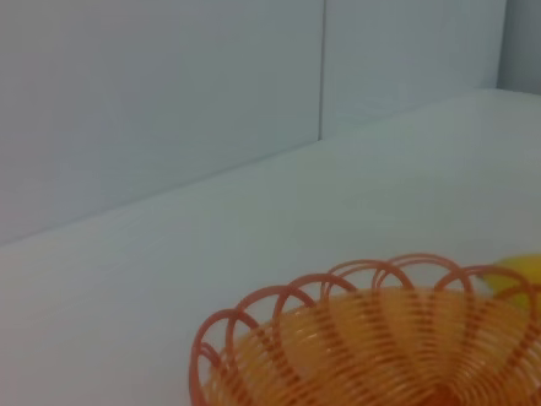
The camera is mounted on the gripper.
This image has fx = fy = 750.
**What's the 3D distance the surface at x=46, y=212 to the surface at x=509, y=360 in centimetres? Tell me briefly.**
approx 31.7 cm

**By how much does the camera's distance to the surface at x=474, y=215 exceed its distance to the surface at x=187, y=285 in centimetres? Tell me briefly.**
Around 11.3 cm, I think.

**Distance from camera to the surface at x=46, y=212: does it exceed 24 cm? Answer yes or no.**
Yes

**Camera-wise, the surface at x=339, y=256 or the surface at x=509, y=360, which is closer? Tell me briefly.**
The surface at x=509, y=360 is closest.

